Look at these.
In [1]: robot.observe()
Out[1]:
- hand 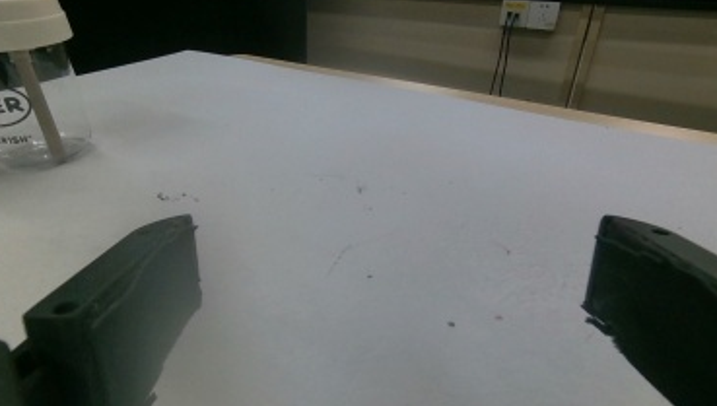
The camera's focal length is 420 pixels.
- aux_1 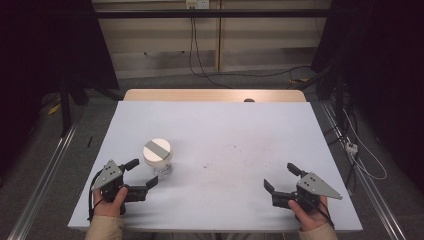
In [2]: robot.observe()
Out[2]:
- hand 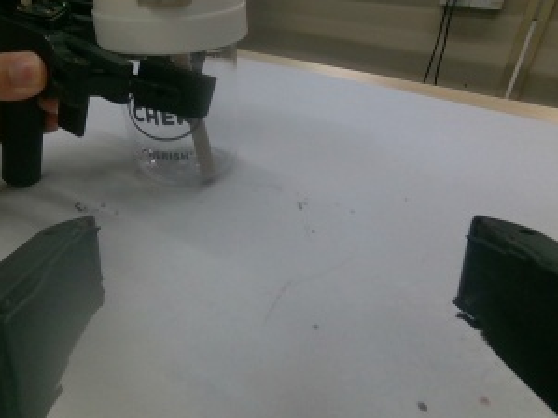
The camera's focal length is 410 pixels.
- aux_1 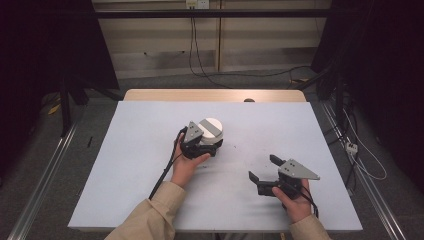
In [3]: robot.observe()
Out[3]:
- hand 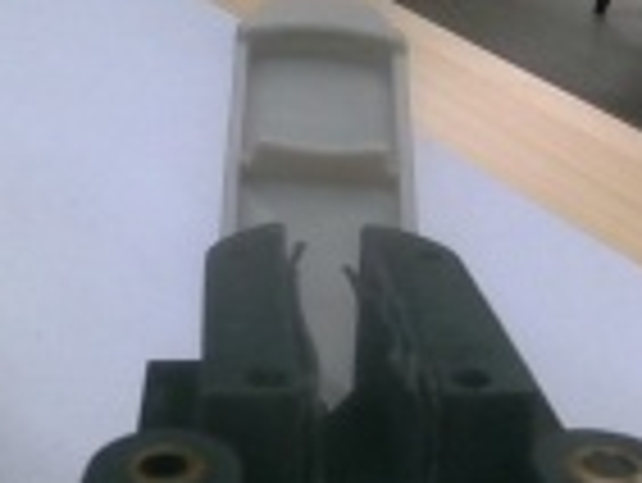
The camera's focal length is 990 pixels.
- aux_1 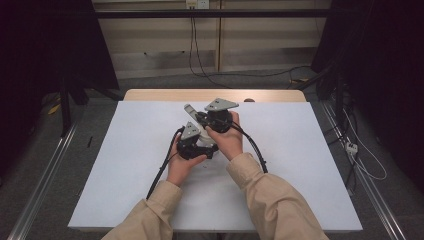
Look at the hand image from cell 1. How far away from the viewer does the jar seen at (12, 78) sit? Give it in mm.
272 mm
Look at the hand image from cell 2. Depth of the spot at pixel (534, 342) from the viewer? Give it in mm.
79 mm
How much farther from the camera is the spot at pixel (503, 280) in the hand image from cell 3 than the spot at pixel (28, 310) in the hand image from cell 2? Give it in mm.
242 mm
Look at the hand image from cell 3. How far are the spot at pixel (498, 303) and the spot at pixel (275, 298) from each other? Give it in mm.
207 mm
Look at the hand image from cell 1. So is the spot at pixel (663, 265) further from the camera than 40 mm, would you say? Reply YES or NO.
YES
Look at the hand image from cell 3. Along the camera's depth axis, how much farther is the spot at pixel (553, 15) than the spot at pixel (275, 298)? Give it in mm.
1790 mm
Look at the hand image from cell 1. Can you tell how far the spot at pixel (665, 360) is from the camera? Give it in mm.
73 mm
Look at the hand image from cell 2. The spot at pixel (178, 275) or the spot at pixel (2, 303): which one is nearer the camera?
the spot at pixel (2, 303)
